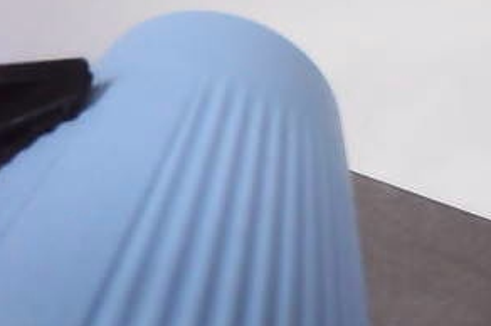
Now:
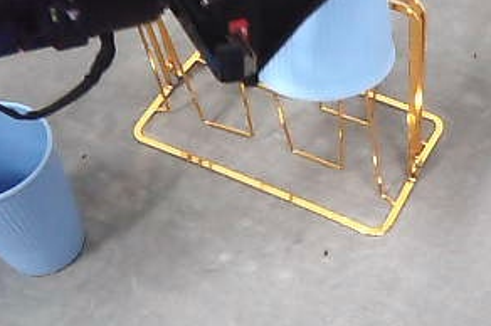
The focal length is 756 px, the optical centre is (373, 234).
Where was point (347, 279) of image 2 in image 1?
out of view
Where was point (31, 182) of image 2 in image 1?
out of view
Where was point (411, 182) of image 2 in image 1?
out of view
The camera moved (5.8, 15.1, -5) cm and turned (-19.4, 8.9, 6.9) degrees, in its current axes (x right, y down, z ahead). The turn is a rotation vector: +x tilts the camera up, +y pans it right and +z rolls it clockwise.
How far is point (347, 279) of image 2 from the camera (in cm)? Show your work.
Same point in image 1: out of view, so can't triangulate
Estimated depth ≈ 53.9 cm
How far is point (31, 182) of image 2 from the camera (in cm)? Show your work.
Same point in image 1: out of view, so can't triangulate
Estimated depth ≈ 45.8 cm
